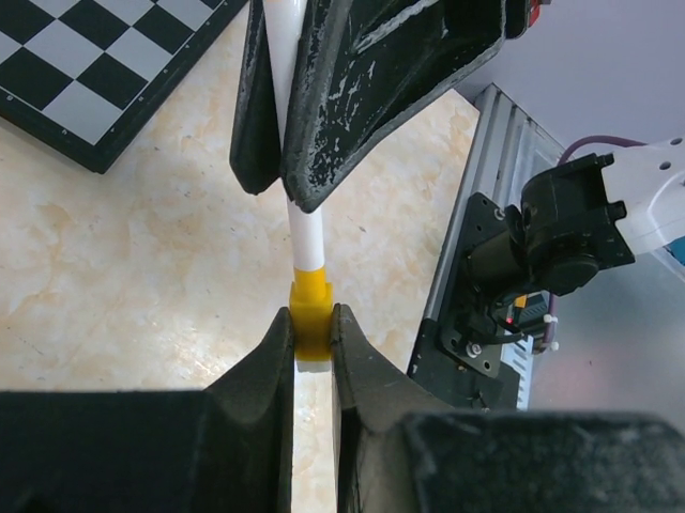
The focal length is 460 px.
Of the surface at (117,315) and the surface at (436,22), the more distant from the viewpoint is the surface at (117,315).
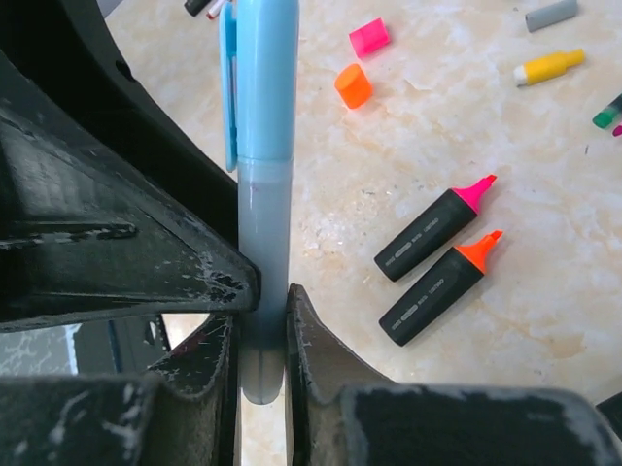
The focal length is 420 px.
Of the surface at (480,135) and the surface at (238,340), the more distant from the viewpoint is the surface at (480,135).
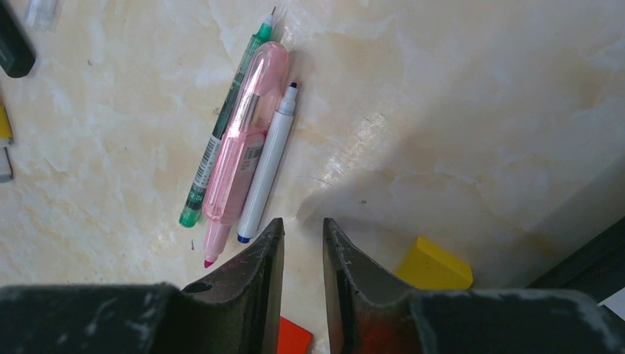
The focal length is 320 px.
Of the surface at (248,241) and the surface at (61,95), the more distant from the viewpoint is the surface at (61,95).
